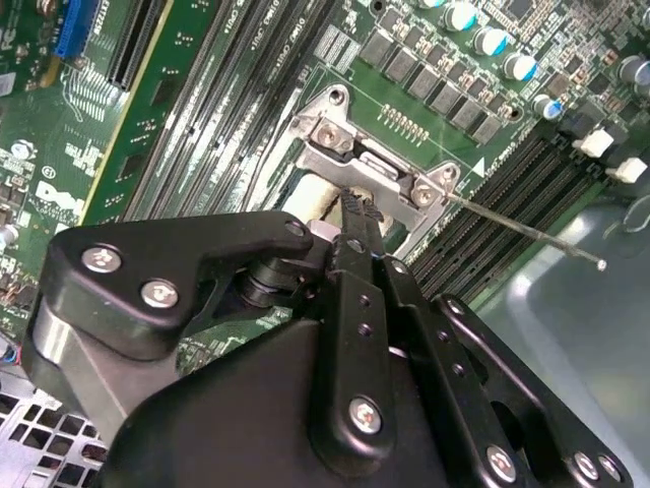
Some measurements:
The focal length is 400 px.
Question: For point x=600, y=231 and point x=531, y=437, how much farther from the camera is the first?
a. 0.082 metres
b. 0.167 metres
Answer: a

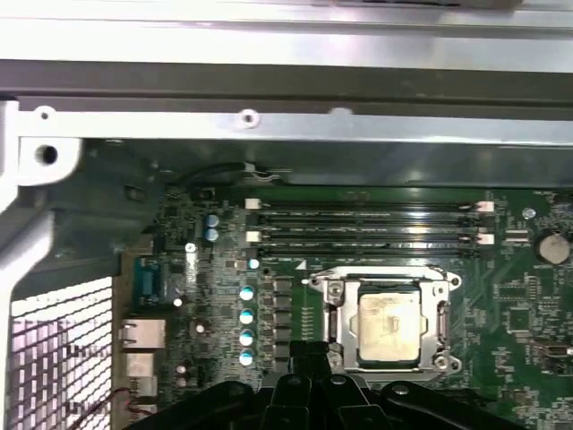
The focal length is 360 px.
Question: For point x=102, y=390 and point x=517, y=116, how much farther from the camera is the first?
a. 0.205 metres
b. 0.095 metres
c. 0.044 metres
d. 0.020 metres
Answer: b

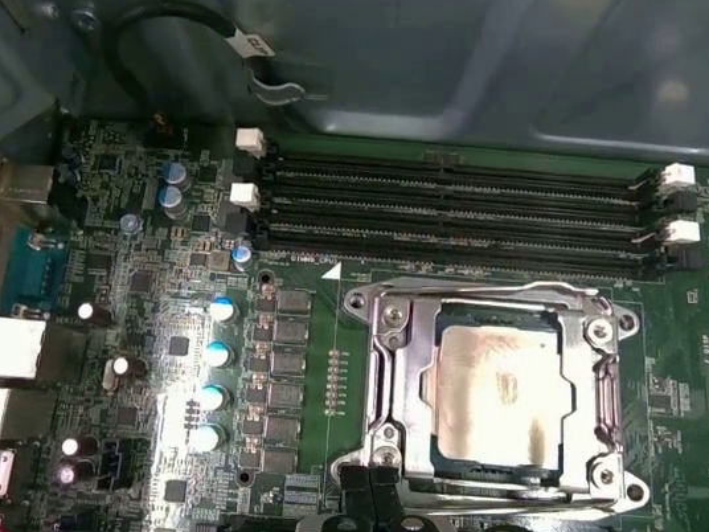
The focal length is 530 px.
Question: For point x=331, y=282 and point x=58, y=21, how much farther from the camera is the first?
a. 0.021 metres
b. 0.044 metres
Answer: b

